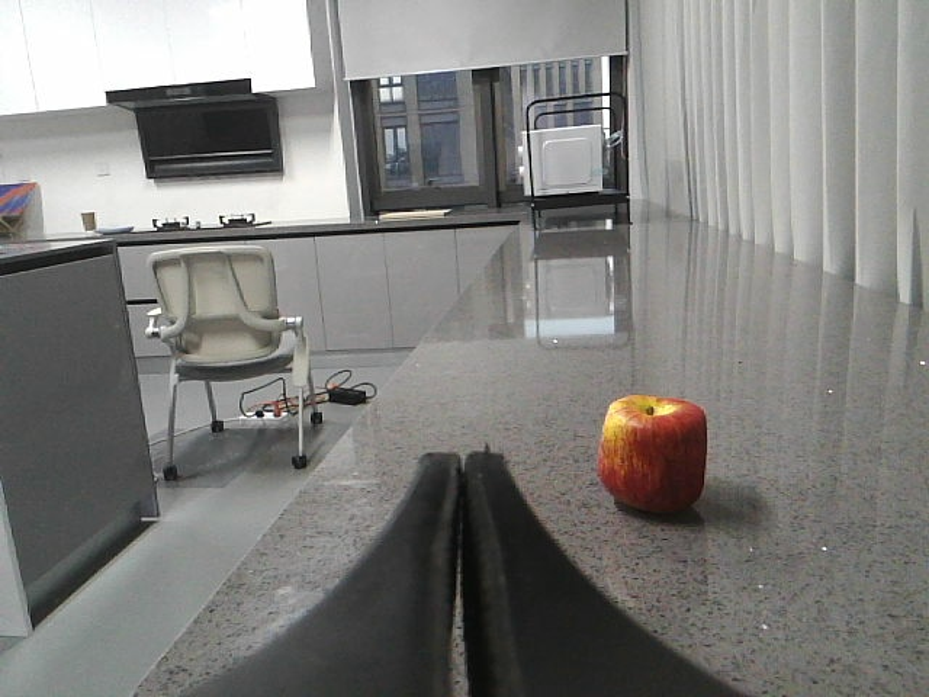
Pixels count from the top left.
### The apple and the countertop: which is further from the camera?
The apple

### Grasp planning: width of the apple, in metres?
0.063 metres

